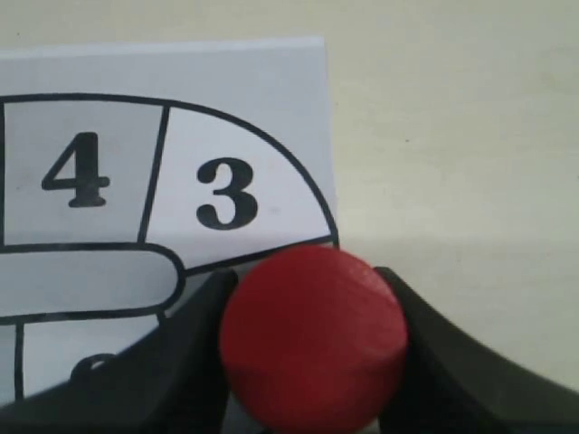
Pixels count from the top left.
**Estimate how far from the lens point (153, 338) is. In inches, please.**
3.1 in.

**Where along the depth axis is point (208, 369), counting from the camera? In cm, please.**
8.2 cm.

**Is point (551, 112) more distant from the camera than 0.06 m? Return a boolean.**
True

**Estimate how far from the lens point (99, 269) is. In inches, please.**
5.0 in.

